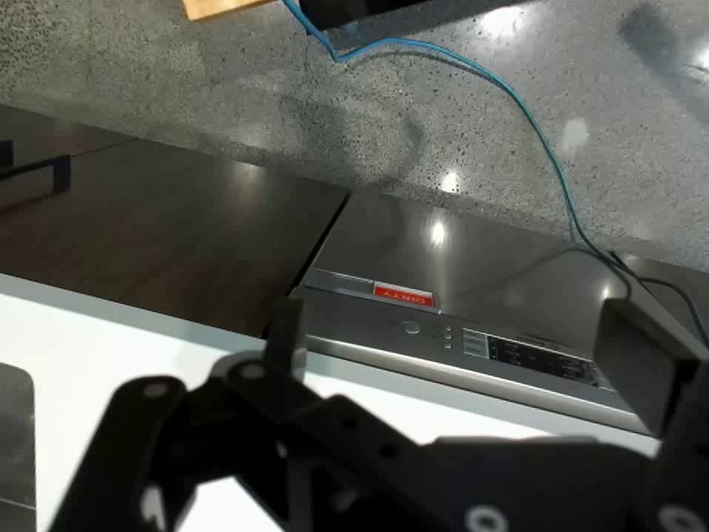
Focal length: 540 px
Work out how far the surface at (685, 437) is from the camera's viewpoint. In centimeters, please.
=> 8.8cm
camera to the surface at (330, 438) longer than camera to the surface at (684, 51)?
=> no
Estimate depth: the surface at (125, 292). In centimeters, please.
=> 63.3cm
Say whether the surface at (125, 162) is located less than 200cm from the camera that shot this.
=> yes
